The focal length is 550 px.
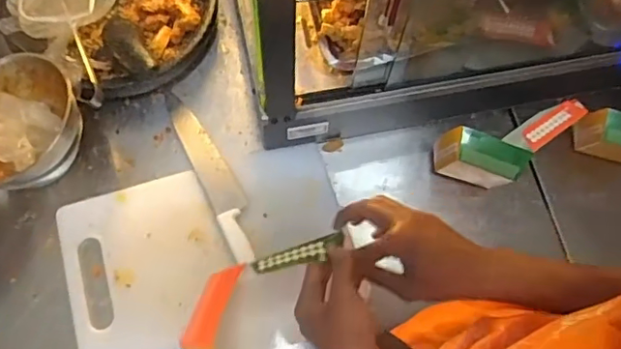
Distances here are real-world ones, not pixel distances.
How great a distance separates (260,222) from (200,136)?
0.17m

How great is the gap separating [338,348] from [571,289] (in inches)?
8.75

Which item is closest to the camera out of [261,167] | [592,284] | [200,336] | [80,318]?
[592,284]

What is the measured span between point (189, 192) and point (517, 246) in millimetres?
497

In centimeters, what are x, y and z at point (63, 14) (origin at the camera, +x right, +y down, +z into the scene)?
(-36.6, -23.6, 82.0)

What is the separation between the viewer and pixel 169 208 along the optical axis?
81.0 cm

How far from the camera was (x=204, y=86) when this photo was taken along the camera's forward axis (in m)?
0.89

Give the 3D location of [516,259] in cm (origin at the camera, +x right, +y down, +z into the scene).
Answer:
(19.5, 8.1, 51.8)

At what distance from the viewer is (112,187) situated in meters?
0.83

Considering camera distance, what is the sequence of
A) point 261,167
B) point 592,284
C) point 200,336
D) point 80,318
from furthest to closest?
point 261,167
point 80,318
point 200,336
point 592,284

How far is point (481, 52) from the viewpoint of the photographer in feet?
2.75

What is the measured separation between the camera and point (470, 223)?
837 millimetres

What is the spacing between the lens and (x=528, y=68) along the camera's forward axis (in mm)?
772

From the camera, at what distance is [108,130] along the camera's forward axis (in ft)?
2.90

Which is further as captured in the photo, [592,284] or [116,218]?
[116,218]

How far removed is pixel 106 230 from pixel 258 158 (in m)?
0.24

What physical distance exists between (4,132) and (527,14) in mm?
774

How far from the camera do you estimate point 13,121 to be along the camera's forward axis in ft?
2.62

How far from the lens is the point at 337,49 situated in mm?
776

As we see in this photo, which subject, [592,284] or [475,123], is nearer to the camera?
[592,284]

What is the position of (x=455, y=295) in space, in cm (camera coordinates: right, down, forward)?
(13.7, 11.4, 51.8)
